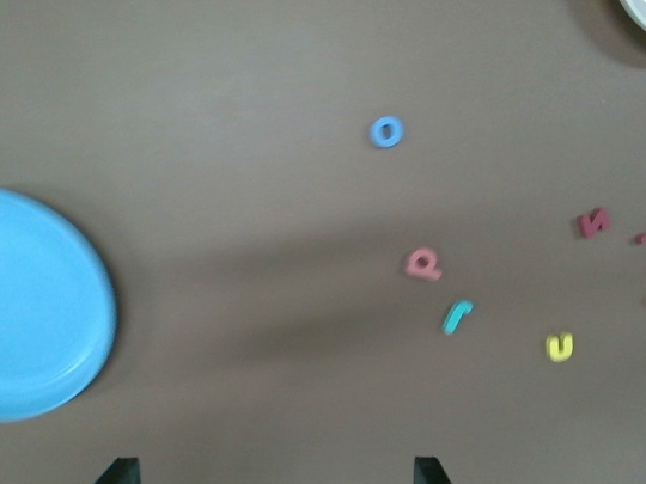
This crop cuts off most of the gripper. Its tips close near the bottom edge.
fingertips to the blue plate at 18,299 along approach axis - 9.1in
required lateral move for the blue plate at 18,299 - left
